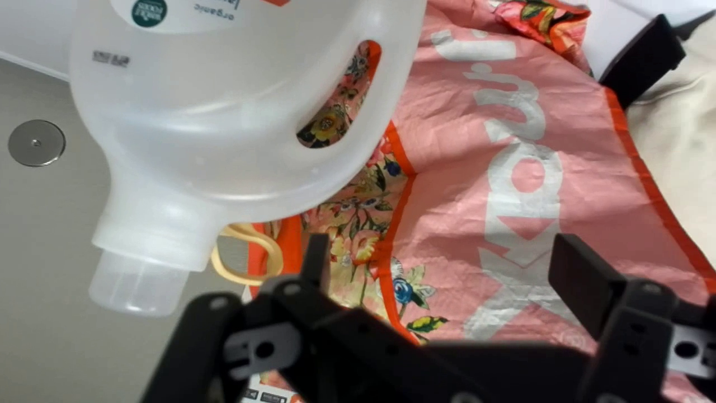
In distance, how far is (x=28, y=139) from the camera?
759 millimetres

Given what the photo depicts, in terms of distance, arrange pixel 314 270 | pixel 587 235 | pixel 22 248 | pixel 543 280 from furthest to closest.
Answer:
pixel 22 248
pixel 587 235
pixel 543 280
pixel 314 270

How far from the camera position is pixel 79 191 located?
0.778 meters

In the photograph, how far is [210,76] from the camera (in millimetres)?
202

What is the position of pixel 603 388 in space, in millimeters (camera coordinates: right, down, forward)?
(43, 33, 72)

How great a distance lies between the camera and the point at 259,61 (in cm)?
21.0

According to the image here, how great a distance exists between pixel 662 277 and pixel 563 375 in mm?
198

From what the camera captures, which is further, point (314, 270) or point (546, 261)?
point (546, 261)

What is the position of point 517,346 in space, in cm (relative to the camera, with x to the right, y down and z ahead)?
(3.6, 3.4, 9.6)

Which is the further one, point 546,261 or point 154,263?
point 546,261

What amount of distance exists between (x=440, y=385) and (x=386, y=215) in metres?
0.240

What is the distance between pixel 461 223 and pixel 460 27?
15.8 cm

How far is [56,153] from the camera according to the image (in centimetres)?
77.1

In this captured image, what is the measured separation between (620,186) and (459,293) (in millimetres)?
136

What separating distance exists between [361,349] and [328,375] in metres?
0.017

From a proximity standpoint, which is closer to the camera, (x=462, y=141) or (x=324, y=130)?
(x=462, y=141)

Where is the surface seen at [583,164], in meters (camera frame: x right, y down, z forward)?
(0.149, -0.026, 0.276)

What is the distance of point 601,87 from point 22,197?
0.911m

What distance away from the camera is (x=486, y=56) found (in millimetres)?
327

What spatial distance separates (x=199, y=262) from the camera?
0.741ft

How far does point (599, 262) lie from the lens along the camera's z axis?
0.435ft

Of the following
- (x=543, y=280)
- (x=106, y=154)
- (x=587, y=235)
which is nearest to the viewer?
(x=106, y=154)

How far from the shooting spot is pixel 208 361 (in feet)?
0.286
